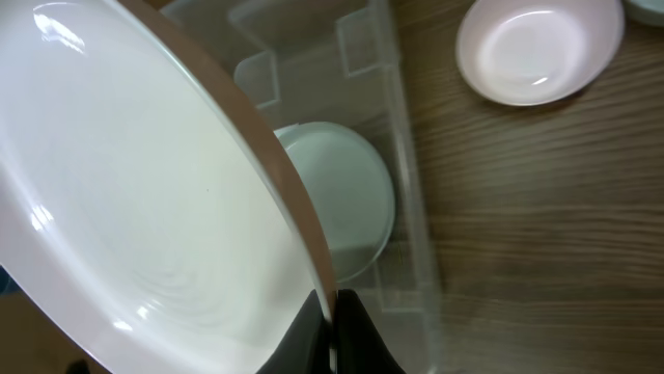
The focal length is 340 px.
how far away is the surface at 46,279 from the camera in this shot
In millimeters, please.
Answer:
167
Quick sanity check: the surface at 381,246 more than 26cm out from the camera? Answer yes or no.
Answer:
Yes.
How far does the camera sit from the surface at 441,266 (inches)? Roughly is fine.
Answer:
14
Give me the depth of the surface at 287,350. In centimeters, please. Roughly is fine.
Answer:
6
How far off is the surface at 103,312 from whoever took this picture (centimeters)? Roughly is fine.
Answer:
17
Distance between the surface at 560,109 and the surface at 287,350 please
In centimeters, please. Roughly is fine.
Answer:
35
